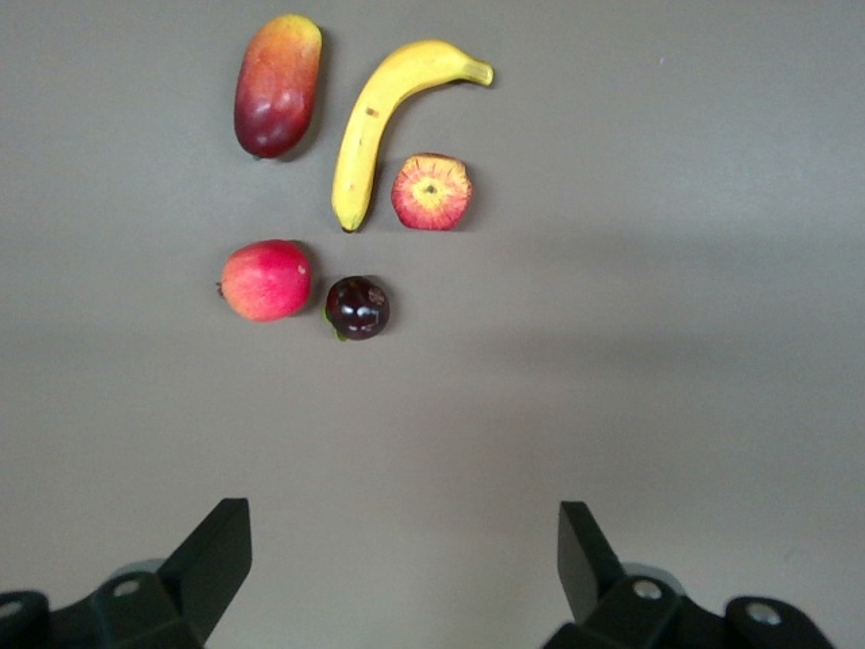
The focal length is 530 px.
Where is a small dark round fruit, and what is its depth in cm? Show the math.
Pixel: (356, 307)
Endpoints: (356, 276), (356, 340)
Span in the image = 340 - 276 = 64 px
Actual span ~ 5.8 cm
Distance from the camera = focal length * actual span / span in the image = 530 * 5.8 / 64 = 48.0 cm
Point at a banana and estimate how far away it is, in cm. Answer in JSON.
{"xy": [419, 66], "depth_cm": 44.0}
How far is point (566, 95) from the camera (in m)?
0.471
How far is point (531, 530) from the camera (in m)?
0.575
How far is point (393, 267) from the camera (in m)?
0.516
